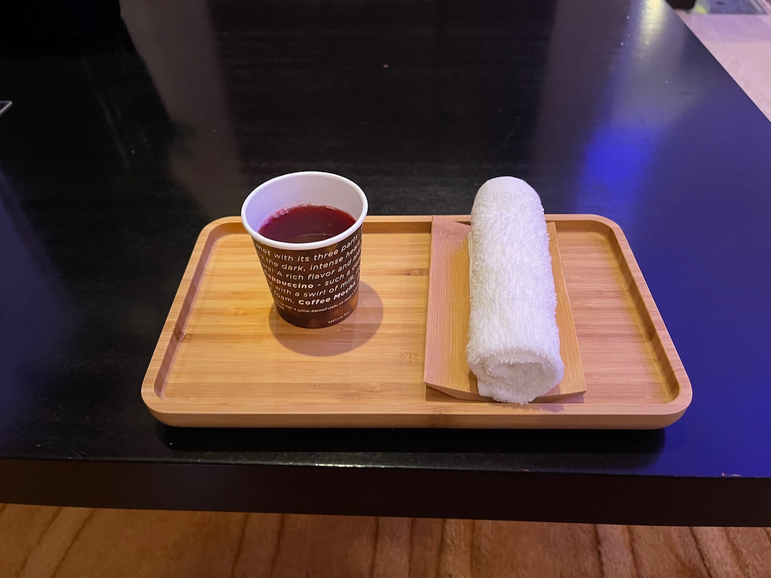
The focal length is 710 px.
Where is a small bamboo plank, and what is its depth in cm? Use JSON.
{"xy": [459, 311], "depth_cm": 40.7}
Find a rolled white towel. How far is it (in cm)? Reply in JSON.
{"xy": [511, 295], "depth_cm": 36.7}
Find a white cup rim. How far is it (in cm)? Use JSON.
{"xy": [314, 243], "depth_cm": 36.9}
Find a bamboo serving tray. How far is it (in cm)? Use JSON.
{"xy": [388, 342], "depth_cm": 40.5}
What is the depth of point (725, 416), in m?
0.383
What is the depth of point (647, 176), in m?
0.547
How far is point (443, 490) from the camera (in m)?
0.384
